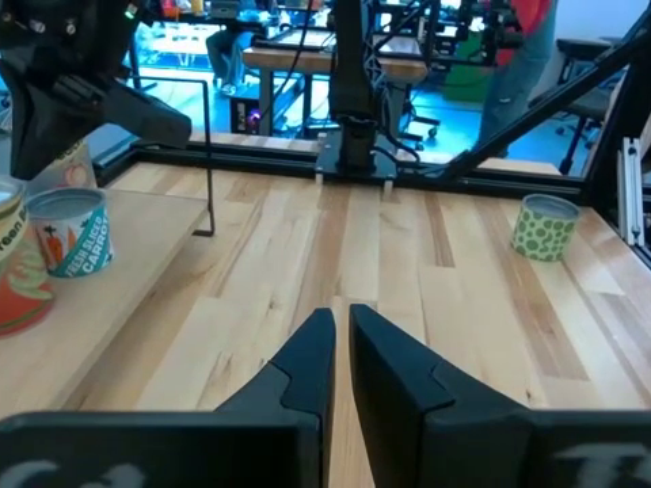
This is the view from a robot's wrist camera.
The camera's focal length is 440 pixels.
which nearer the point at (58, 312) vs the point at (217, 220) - the point at (58, 312)
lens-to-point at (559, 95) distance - 63 cm
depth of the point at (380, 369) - 8 cm
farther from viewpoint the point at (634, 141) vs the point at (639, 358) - the point at (634, 141)
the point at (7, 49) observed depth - 24 cm
